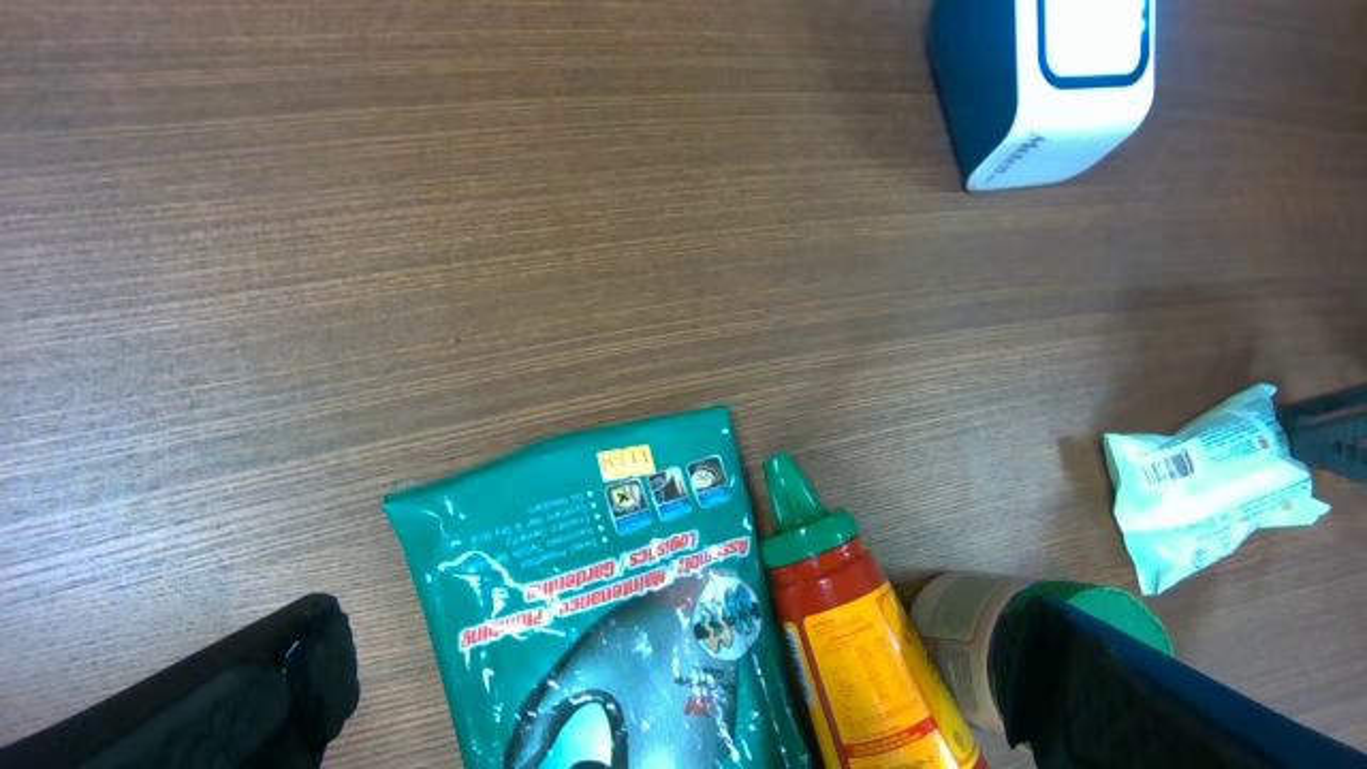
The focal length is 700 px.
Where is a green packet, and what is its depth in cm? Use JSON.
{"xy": [582, 547], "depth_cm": 26.2}
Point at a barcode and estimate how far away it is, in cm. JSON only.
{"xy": [1165, 471], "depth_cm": 35.5}
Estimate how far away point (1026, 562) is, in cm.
34.3
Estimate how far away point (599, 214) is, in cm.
31.0
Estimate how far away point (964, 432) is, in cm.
34.6
